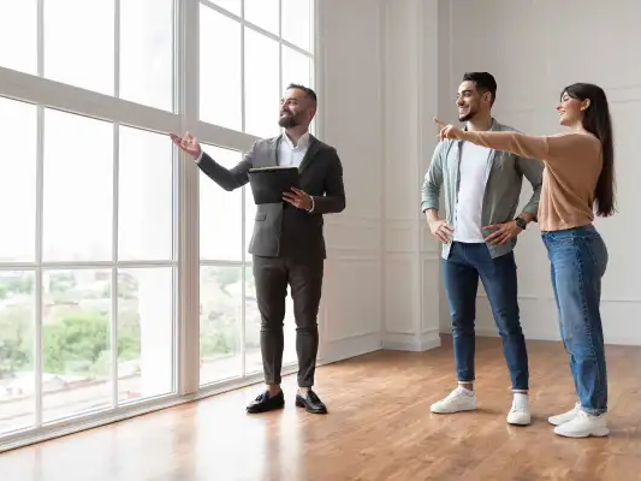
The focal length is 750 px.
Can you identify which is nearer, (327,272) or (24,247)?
(24,247)

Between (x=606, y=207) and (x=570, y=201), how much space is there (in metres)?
0.16

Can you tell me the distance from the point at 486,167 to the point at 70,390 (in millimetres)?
1824

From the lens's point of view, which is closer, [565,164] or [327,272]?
[565,164]

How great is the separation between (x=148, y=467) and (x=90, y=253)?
0.98 m

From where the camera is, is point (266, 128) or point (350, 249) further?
point (350, 249)

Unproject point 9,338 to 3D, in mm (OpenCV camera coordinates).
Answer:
(-1073, 338, 2618)

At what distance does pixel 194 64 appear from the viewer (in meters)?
3.53

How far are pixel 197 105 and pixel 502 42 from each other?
12.0ft

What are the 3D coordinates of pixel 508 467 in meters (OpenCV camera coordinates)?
(0.58, 0.70, 2.32)

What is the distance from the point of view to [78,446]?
2.60 metres

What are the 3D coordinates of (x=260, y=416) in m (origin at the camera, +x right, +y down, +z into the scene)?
(-0.25, 0.72, 3.08)

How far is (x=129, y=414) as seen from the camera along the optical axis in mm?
3082

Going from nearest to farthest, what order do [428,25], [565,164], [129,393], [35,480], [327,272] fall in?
[35,480] < [565,164] < [129,393] < [327,272] < [428,25]

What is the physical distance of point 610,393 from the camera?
11.9 feet

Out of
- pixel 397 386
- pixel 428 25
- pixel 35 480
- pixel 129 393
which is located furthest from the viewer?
pixel 428 25

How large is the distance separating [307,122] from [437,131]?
9.07 ft

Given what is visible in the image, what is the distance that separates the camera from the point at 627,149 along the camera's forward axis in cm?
585

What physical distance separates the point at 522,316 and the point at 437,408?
3284mm

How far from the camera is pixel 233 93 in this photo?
389cm

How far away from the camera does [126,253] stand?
10.3 ft

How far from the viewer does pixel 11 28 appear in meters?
2.63

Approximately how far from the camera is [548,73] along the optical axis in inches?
242
